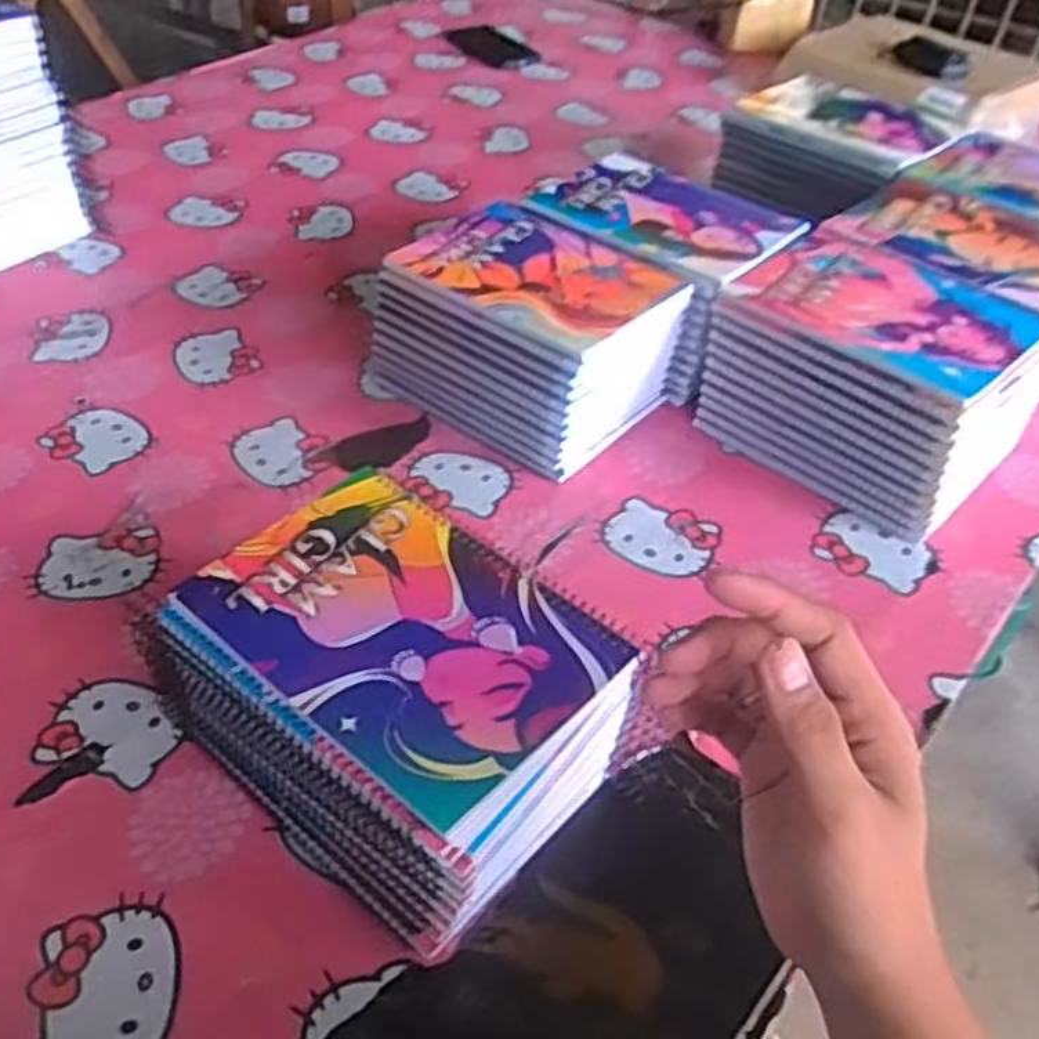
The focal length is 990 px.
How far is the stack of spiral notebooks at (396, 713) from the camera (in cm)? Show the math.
Endpoints: (236, 544), (549, 838)
True size ≈ 23.3 cm
Apparent size = √((549 - 236)² + (838 - 544)²) = 429 px
Distance from the camera = focal length × true size / apparent size = 990 × 23.3 / 429 = 53.8 cm
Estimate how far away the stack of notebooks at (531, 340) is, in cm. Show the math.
Endpoints: (378, 273), (664, 400)
True size ≈ 25.6 cm
Apparent size = √((664 - 378)² + (400 - 273)²) = 313 px
Distance from the camera = focal length × true size / apparent size = 990 × 25.6 / 313 = 81.0 cm
